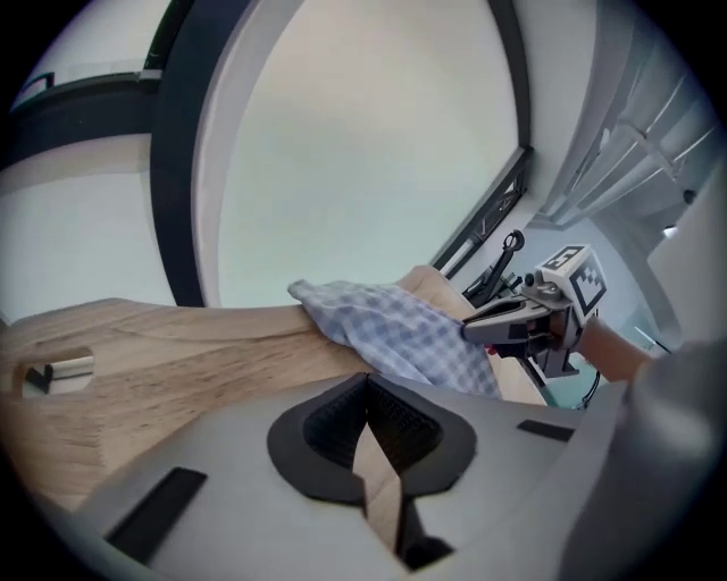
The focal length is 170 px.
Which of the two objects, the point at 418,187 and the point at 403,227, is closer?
the point at 418,187

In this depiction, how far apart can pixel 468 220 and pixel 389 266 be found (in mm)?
848

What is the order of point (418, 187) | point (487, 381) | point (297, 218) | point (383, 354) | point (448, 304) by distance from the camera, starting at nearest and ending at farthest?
point (383, 354) < point (487, 381) < point (448, 304) < point (297, 218) < point (418, 187)

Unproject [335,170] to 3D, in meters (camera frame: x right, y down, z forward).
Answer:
(-0.090, -0.356, 0.447)

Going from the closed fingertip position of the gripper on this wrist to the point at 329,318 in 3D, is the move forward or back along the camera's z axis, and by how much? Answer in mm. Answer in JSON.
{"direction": "forward", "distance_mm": 52}

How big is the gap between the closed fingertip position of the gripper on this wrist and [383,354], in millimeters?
45

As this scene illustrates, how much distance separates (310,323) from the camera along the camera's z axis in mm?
166

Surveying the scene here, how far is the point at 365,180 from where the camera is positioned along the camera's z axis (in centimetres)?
53.4

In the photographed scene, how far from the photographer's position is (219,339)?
4.34 inches

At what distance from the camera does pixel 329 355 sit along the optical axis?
152mm

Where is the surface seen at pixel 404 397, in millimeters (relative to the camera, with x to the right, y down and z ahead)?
(19, 52, 74)

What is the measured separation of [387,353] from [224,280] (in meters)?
0.598

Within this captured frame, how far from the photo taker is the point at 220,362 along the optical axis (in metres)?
0.100

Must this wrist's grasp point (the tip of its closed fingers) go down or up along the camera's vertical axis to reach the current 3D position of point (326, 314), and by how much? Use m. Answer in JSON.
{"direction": "up", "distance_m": 0.030}

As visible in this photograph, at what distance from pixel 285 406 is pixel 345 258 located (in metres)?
0.770

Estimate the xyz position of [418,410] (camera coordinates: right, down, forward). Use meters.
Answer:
(0.023, 0.052, 0.063)

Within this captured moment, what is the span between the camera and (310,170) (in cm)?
40.5

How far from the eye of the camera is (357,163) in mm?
467

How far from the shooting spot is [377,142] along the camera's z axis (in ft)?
1.434

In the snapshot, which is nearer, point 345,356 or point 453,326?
point 345,356

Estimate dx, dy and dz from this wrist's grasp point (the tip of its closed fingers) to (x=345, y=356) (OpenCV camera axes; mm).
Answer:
(-27, 11, 49)

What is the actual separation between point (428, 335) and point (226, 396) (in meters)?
0.193

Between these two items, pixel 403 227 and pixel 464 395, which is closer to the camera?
pixel 464 395

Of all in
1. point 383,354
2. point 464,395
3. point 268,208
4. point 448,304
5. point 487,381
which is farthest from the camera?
point 268,208

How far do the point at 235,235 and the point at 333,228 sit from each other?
33.5 cm

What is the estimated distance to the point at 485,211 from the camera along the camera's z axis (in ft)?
3.953

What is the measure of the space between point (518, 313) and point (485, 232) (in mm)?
2347
